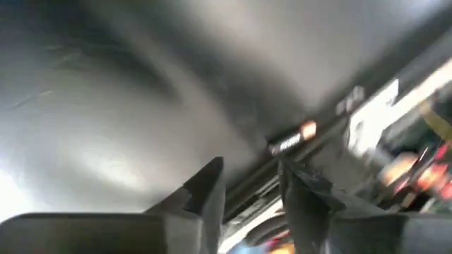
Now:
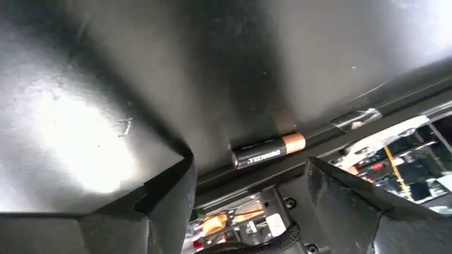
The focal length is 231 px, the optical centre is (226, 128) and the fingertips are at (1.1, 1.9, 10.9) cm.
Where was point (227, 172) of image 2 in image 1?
[269, 162]
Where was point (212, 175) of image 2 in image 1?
[258, 169]
